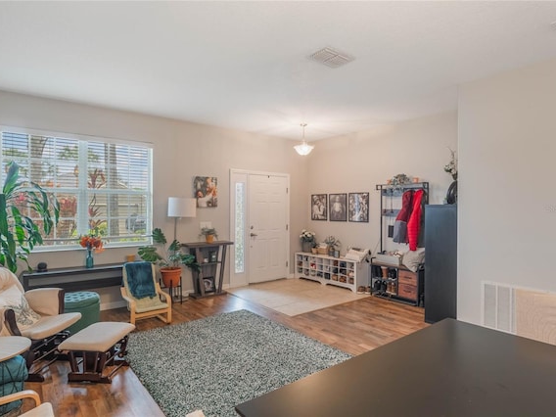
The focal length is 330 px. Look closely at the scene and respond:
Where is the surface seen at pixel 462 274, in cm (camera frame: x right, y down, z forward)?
(206, 74, 380)

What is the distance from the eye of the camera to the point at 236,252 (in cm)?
607

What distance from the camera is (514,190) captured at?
338 centimetres

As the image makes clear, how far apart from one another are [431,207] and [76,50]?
4.17 metres

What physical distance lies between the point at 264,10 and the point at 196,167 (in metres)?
3.50

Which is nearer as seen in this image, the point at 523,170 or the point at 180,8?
the point at 180,8

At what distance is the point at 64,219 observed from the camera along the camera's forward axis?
14.2 ft

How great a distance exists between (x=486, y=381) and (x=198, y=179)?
4.92 metres

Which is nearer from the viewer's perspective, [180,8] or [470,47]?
[180,8]

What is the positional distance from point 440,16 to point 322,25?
0.83 metres

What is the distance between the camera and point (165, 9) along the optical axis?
232 centimetres

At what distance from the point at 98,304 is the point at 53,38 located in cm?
264

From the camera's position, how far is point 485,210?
359cm

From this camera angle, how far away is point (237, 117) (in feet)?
16.9

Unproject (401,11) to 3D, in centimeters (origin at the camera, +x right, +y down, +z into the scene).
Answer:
(87, -138, 236)

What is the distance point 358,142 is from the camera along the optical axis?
6129 millimetres

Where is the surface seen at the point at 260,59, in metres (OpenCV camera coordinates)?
(-0.16, -1.39, 3.11)

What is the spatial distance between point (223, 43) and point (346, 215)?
4.23 m

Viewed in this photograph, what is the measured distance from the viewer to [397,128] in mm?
5522

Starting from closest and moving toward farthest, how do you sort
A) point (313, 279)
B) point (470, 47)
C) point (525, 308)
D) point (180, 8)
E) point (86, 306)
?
1. point (525, 308)
2. point (180, 8)
3. point (470, 47)
4. point (86, 306)
5. point (313, 279)

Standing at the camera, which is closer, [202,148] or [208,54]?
[208,54]

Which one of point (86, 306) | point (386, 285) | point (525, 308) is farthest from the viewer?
point (386, 285)

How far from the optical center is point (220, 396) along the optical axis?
2461 millimetres
